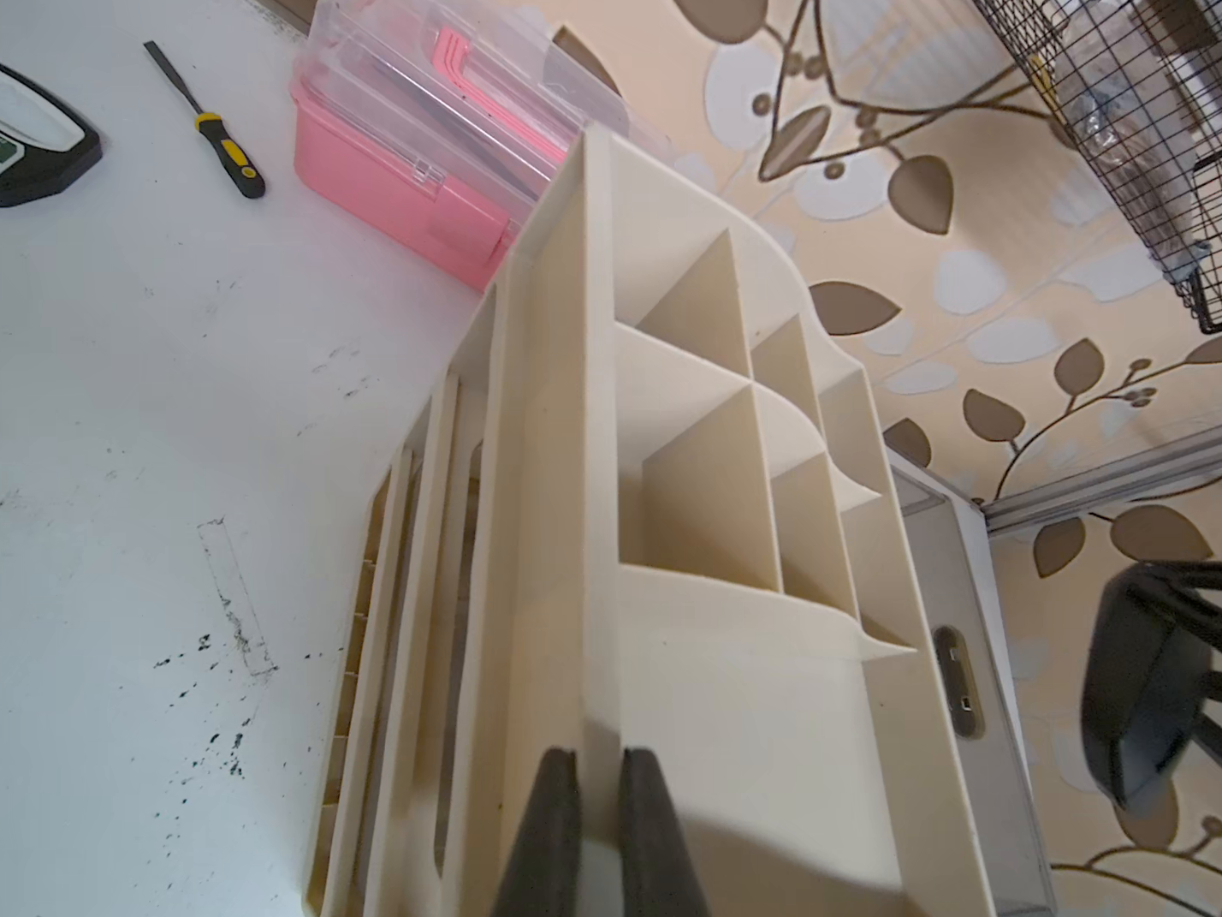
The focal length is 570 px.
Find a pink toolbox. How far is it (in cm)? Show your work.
Pixel: (447, 105)
Opposite edges: (376, 227), (531, 27)
Apparent size = sqrt((531 - 376)**2 + (227 - 27)**2) = 253 px
Real size ~ 18.3 cm
Depth = focal length * real size / apparent size = 570 * 18.3 / 253 = 41.2 cm
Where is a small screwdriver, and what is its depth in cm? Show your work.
Pixel: (207, 123)
Opposite edges: (153, 42), (259, 197)
Apparent size = sqrt((259 - 153)**2 + (197 - 42)**2) = 188 px
Real size ~ 13.4 cm
Depth = focal length * real size / apparent size = 570 * 13.4 / 188 = 40.6 cm
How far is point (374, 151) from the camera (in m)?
0.389
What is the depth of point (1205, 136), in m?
0.420
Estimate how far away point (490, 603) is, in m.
0.125
